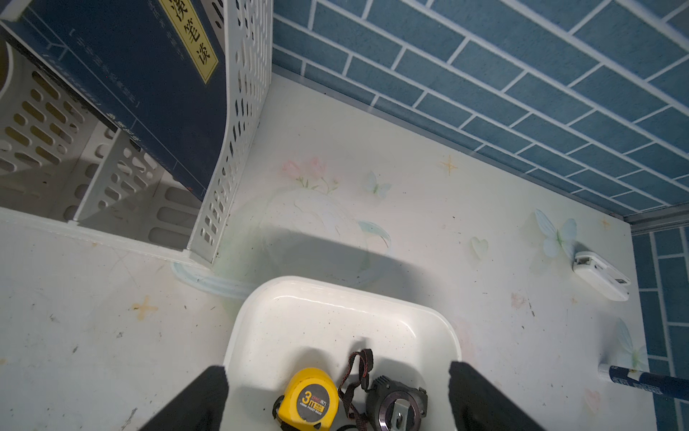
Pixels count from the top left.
<question>Guess how far point (275, 19) is from the lens. Don't use digits.</question>
<answer>Thirty-two centimetres.</answer>
<question>Guess how far point (571, 32) is from the lens. Don't use digits.</question>
<answer>Twenty-six centimetres.</answer>
<question>Guess how far point (64, 275) is from the lens. Don't use digits.</question>
<answer>Twenty-four centimetres.</answer>
<question>Guess how far point (570, 366) is from the lens. Don't use digits.</question>
<answer>Forty centimetres.</answer>
<question>Guess how far point (439, 129) is from the lens. Don't use digits.</question>
<answer>Forty-three centimetres.</answer>
<question>Guess how far point (111, 102) is from the lens. Don't use digits.</question>
<answer>Sixteen centimetres.</answer>
<question>Estimate the camera's range to point (458, 153). Don't use digits.</question>
<answer>Forty-three centimetres.</answer>
<question>Please estimate how far point (439, 129) lies from point (275, 19). Don't use digits.</question>
<answer>Thirty centimetres.</answer>
